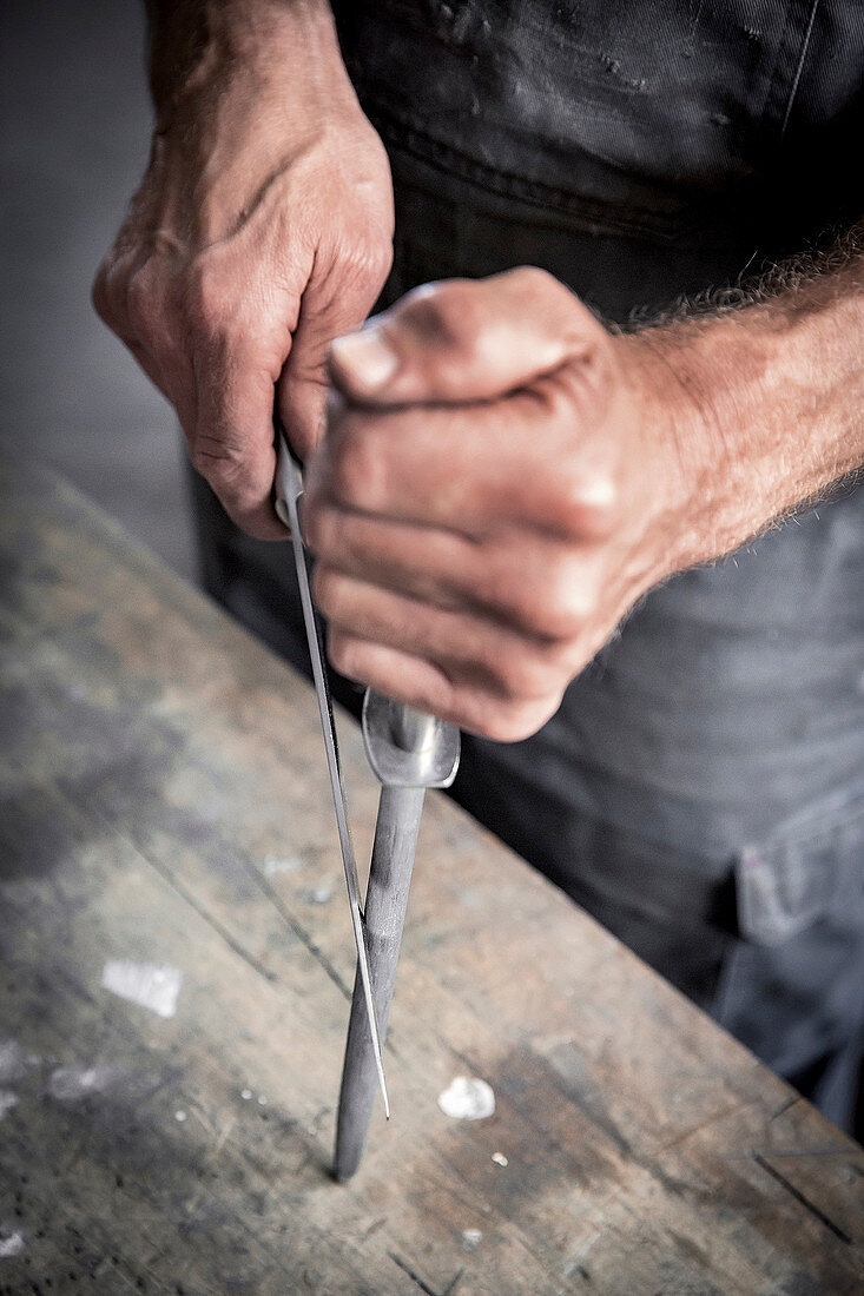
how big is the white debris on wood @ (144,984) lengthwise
around 0.8 inches
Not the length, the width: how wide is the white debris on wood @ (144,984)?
around 0.5 inches
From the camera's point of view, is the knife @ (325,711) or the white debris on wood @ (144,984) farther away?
the white debris on wood
